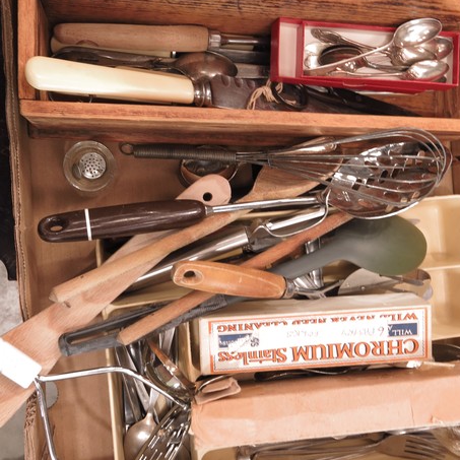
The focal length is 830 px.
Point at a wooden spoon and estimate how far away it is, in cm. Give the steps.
Pixel: (252, 263)
Edges: (120, 340), (347, 214)
Size in pixels = sqrt((347 - 120)**2 + (340 - 214)**2) = 260 px
Real size ~ 21.1 cm
Depth = focal length * real size / size in pixels = 830 * 21.1 / 260 = 67.4 cm
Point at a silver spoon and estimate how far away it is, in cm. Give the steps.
Pixel: (397, 42)
Edges: (308, 74), (440, 23)
Size in pixels = sqrt((440 - 308)**2 + (74 - 23)**2) = 142 px
Real size ~ 11.7 cm
Depth = focal length * real size / size in pixels = 830 * 11.7 / 142 = 68.4 cm
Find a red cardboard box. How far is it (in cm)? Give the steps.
Pixel: (364, 35)
Edges: (272, 47), (457, 73)
Size in pixels = sqrt((457 - 272)**2 + (73 - 47)**2) = 187 px
Real size ~ 15.5 cm
Depth = focal length * real size / size in pixels = 830 * 15.5 / 187 = 68.8 cm
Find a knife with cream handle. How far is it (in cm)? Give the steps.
Pixel: (136, 84)
Edges: (24, 72), (250, 94)
Size in pixels = sqrt((250 - 24)**2 + (94 - 72)**2) = 227 px
Real size ~ 17.2 cm
Depth = focal length * real size / size in pixels = 830 * 17.2 / 227 = 62.9 cm
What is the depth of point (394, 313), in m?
0.704
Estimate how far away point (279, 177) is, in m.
0.721
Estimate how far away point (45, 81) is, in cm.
59.5
